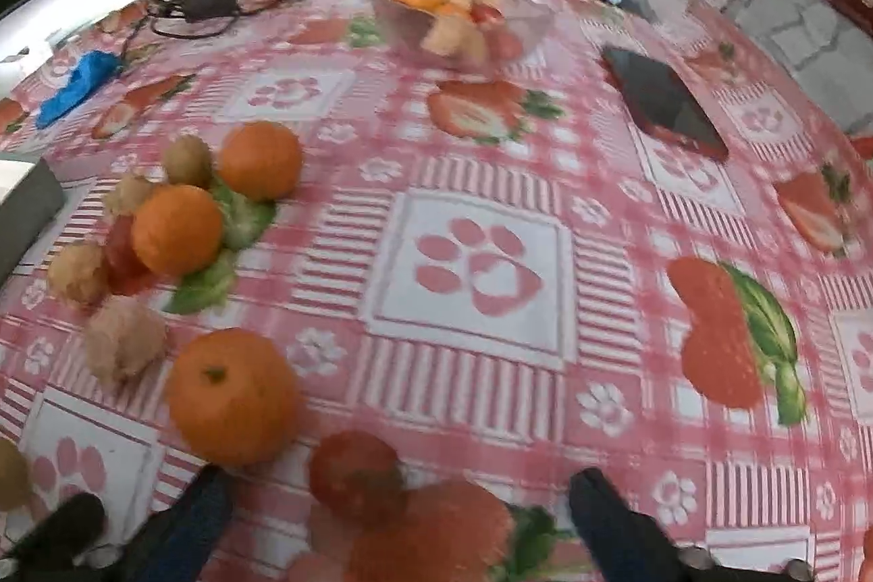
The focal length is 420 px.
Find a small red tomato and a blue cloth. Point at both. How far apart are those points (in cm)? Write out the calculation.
Small red tomato: pixel (356, 479), depth: about 9.7 cm
Blue cloth: pixel (94, 67), depth: about 24.3 cm
Difference across the image: about 40.8 cm
Depth difference = 24.3 - 9.7 = 14.6 cm
Distance = sqrt(difference across the image^2 + depth difference^2) = sqrt(40.8^2 + 14.6^2) = 43.3 cm
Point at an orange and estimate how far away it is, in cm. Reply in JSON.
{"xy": [177, 231], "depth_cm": 12.6}
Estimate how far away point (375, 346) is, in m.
0.133
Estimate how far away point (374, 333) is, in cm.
13.6
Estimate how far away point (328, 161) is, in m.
0.179
